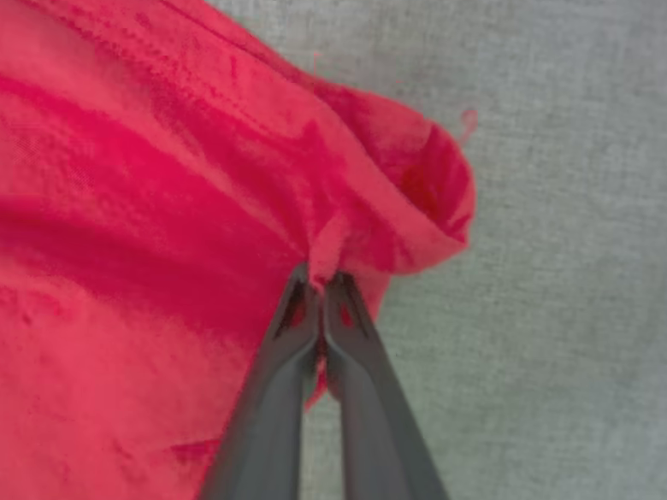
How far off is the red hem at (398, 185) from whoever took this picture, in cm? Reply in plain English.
11.2 centimetres or so.
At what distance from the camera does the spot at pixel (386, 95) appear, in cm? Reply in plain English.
11.2 centimetres.
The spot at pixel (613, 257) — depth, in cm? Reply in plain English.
12.2 centimetres from the camera.
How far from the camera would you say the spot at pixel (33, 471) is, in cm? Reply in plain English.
Looks like 12.5 centimetres.
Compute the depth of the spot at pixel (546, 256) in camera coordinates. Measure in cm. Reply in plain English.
Roughly 12.1 centimetres.
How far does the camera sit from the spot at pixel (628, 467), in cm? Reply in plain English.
Depth: 13.3 centimetres.
